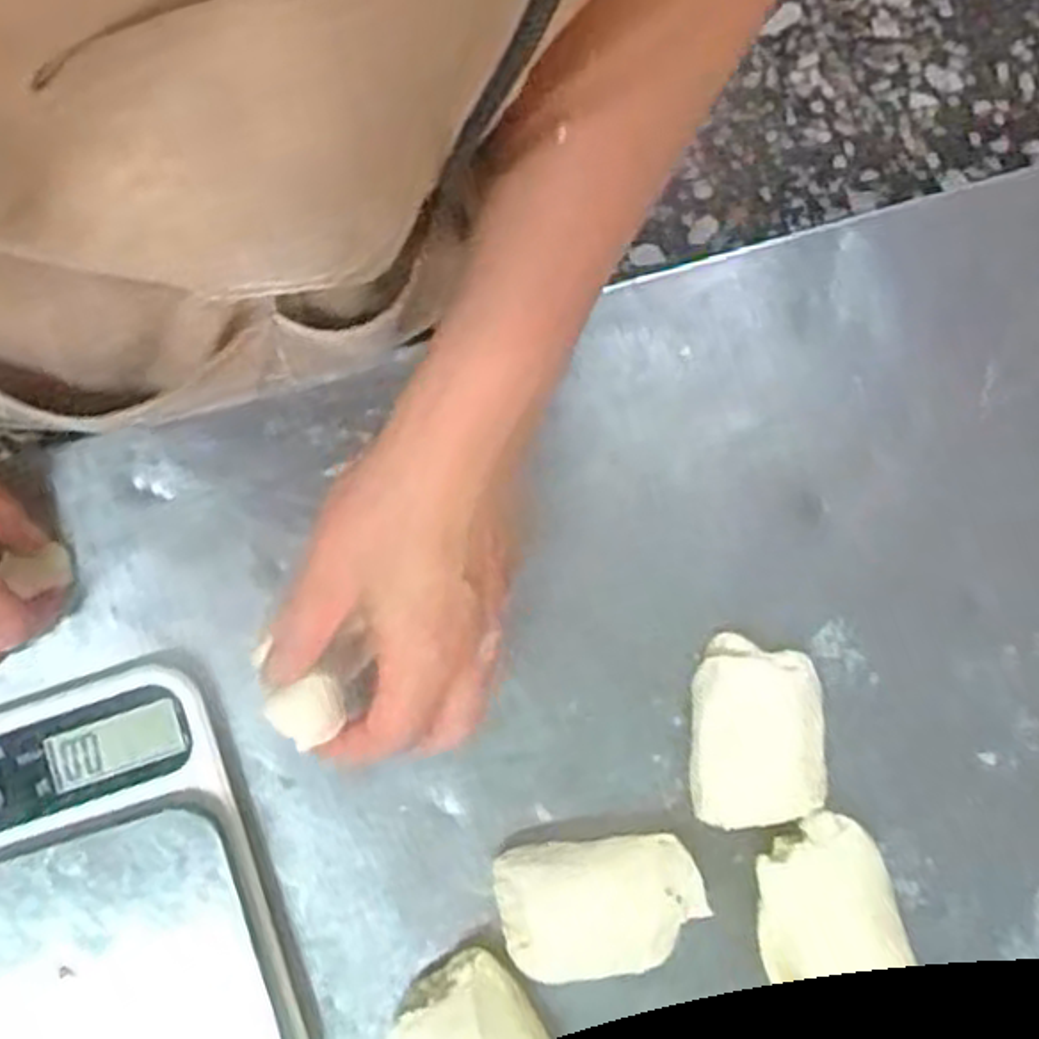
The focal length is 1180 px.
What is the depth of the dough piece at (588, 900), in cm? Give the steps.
Edge pixels: (496, 908), (711, 910)
Real size ~ 8.3 cm
Size in the image = sqrt((711 - 496)**2 + (910 - 908)**2) = 215 px
Depth = focal length * real size / size in the image = 1180 * 8.3 / 215 = 45.6 cm
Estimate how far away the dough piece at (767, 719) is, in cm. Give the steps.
Edge pixels: (731, 631), (731, 831)
Real size ~ 8.0 cm
Size in the image = 831 - 631 = 200 px
Depth = focal length * real size / size in the image = 1180 * 8.0 / 200 = 47.2 cm
